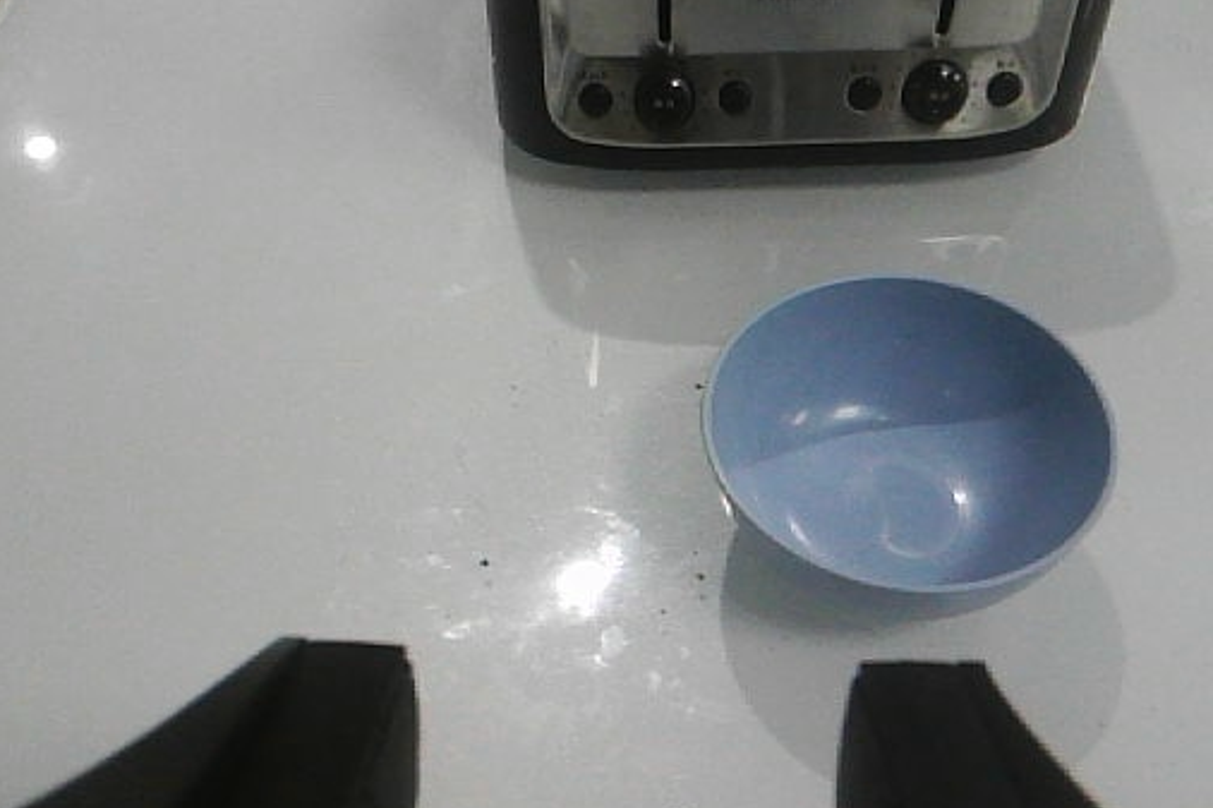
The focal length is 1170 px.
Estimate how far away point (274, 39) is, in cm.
62.8
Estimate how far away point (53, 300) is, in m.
0.514
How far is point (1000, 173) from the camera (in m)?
0.546
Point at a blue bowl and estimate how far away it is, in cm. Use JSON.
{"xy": [907, 430], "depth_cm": 45.0}
